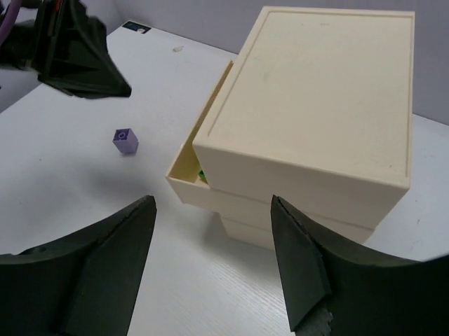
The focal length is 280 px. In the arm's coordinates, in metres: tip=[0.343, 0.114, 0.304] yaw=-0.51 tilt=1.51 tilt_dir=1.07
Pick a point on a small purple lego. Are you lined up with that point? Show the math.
Small purple lego: at (125, 140)
Going straight down, the gripper lands at: (249, 303)
Gap right in the image ≈ -0.223 m
Gap up in the image ≈ 0.286 m
Image right, in the arm's axes = (cos(yaw), sin(yaw)) = (cos(-0.51), sin(-0.51)) = (0.873, -0.488)
Image up, in the arm's axes = (-sin(yaw), cos(yaw)) = (0.488, 0.873)
Move = gap right * image right + gap up * image up = -0.223 * (0.873, -0.488) + 0.286 * (0.488, 0.873) = (-0.055, 0.359) m
Target = tip + move = (0.343, 0.114) + (-0.055, 0.359) = (0.288, 0.473) m
Length of the move = sqrt((-0.055)^2 + 0.359^2) = 0.363 m
Lined up (within 0.02 m)? 0.363 >= 0.02, so no
